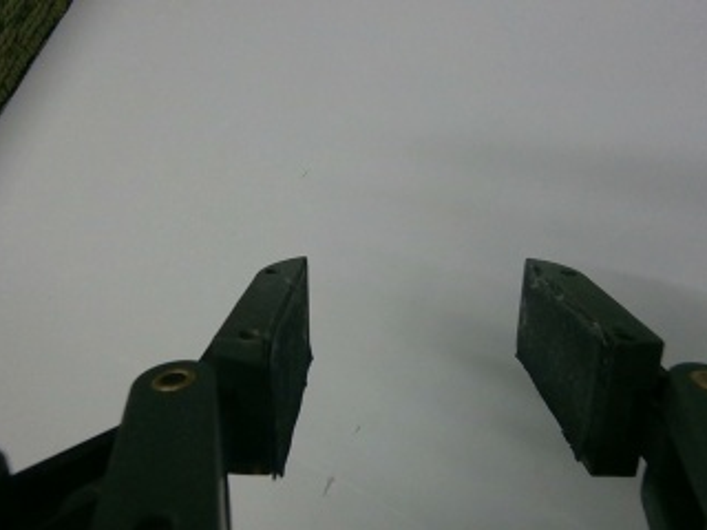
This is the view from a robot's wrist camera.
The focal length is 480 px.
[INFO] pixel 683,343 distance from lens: 117 mm
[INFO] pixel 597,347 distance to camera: 68 mm
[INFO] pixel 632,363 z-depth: 66 mm
